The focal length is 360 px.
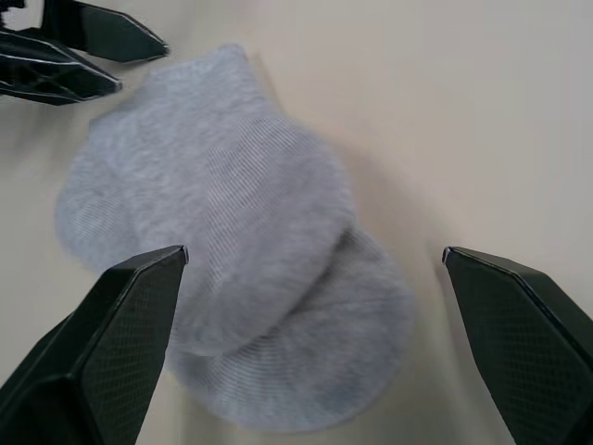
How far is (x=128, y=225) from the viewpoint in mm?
157

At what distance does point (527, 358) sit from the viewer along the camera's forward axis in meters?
0.067

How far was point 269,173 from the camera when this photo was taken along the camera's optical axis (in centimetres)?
13.6

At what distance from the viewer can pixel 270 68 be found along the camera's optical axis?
17.7 centimetres

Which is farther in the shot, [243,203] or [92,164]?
[92,164]

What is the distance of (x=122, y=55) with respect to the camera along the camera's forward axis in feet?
0.779

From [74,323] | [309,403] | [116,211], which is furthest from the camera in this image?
[116,211]

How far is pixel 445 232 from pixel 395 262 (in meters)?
0.018

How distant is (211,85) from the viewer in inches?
7.11

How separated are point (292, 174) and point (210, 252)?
0.132ft

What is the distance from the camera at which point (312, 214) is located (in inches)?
4.62

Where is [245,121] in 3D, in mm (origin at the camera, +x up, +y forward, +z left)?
(42, 157, 21)

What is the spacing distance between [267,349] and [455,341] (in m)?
0.053

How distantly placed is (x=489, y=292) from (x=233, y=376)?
0.255ft

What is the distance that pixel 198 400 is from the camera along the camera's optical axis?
116 millimetres

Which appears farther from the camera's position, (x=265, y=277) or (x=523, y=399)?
(x=265, y=277)

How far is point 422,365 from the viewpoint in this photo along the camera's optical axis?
97mm

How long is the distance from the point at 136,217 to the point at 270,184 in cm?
6.4

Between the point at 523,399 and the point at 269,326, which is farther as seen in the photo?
the point at 269,326

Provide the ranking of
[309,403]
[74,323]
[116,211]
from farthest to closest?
1. [116,211]
2. [309,403]
3. [74,323]

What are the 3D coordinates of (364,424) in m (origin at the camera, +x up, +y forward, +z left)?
(-0.054, 0.095, -0.019)

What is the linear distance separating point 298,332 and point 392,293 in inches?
1.17

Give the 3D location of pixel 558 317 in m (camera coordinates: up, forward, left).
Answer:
(-0.017, 0.062, -0.045)
